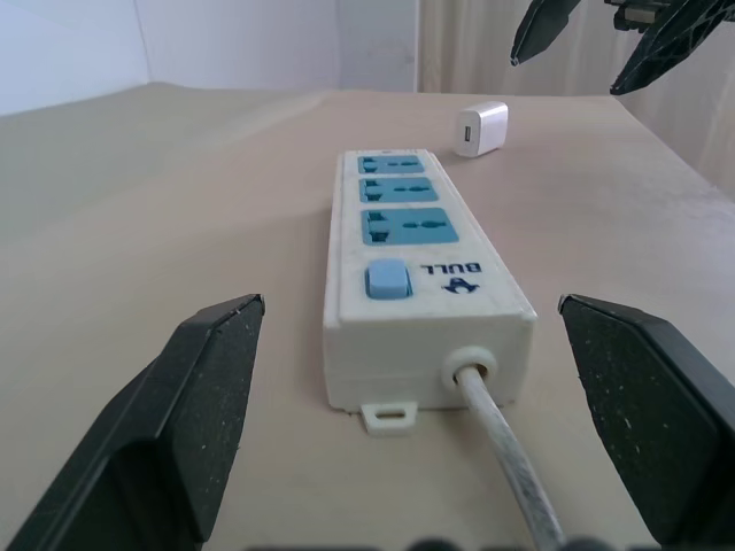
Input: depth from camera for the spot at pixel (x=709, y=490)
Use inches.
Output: about 2.4 inches
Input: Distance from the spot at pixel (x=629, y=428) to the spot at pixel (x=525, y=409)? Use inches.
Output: about 2.4 inches
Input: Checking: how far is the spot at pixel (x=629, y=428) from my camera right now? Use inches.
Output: about 3.0 inches
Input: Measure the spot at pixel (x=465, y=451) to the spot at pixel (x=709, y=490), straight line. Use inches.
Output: about 2.6 inches
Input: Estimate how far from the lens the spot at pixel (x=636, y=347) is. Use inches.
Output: about 2.9 inches
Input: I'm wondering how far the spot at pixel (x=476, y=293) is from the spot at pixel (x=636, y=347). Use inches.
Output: about 2.1 inches
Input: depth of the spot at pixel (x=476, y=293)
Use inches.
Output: about 4.9 inches
